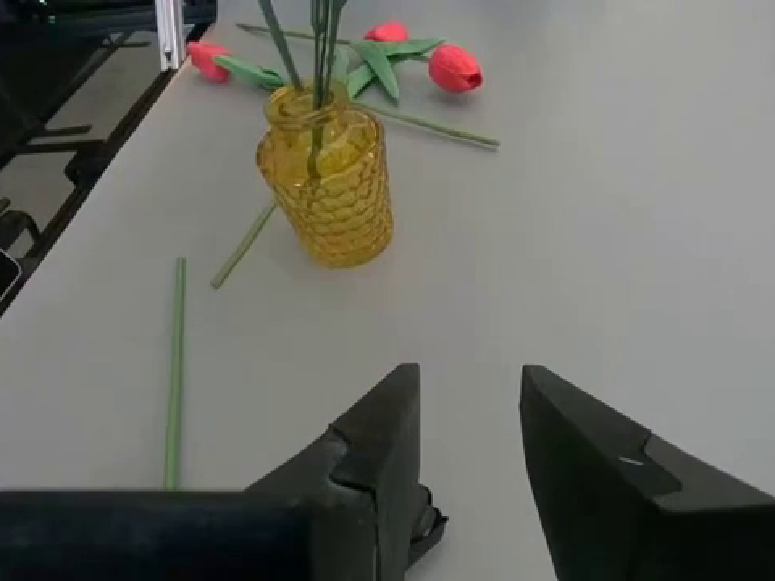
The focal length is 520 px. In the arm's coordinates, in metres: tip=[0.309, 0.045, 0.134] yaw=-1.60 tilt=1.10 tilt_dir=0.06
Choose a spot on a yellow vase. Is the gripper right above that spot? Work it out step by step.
Yellow vase: at (320, 147)
Going straight down, the gripper lands at: (509, 562)
Gap right in the image ~ -0.075 m
Gap up in the image ~ 0.180 m
Image right, in the arm's axes = (cos(yaw), sin(yaw)) = (cos(-1.60), sin(-1.60)) = (-0.029, -1.000)
Image up, in the arm's axes = (-sin(yaw), cos(yaw)) = (1.000, -0.029)
Move = gap right * image right + gap up * image up = -0.075 * (-0.029, -1.000) + 0.180 * (1.000, -0.029) = (0.182, 0.070) m
New position = tip + move = (0.309, 0.045) + (0.182, 0.070) = (0.491, 0.115) m
Distance to move = sqrt(0.182**2 + 0.070**2) = 0.195 m
Lined up (within 0.02 m)? 0.195 >= 0.02, so no
